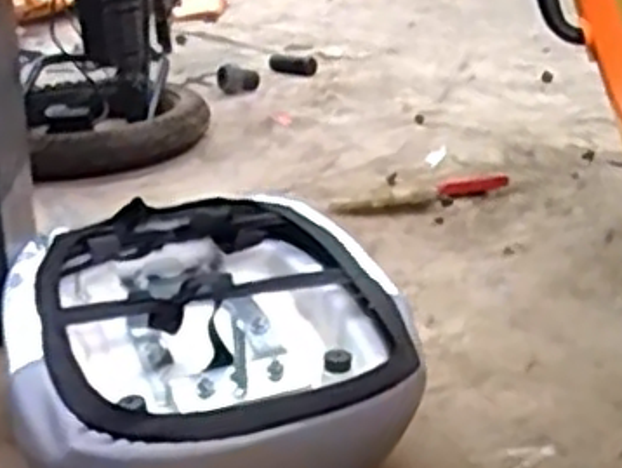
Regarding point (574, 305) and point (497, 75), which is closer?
point (574, 305)

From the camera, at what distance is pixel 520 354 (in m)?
0.840

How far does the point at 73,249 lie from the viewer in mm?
821

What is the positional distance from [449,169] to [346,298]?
0.530 metres

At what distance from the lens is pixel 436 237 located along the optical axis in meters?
1.087

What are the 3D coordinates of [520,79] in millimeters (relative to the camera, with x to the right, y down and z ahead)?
(369, -273, 1704)

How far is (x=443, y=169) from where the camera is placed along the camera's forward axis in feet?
4.103

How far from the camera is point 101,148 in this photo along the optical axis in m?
1.316

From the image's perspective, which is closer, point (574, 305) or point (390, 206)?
point (574, 305)

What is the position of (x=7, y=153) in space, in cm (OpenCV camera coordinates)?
(-26.0, -7.0, 88.6)

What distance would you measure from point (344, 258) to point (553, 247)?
0.325 metres

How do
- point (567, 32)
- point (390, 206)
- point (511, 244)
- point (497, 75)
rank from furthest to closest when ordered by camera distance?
point (497, 75) → point (390, 206) → point (511, 244) → point (567, 32)

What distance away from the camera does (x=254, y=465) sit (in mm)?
652

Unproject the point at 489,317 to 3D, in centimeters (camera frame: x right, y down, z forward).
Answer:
(16.3, 7.7, 89.6)

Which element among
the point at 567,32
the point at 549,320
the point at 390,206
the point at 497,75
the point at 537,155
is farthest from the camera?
the point at 497,75

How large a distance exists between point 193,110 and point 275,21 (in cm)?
82.9

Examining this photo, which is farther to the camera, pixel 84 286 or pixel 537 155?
pixel 537 155

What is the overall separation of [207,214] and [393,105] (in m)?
0.883

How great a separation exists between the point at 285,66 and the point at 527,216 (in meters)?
0.783

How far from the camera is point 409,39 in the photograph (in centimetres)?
198.3

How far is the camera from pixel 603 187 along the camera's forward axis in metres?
1.215

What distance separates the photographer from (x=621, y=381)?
0.785 metres

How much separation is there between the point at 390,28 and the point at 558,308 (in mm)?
1264
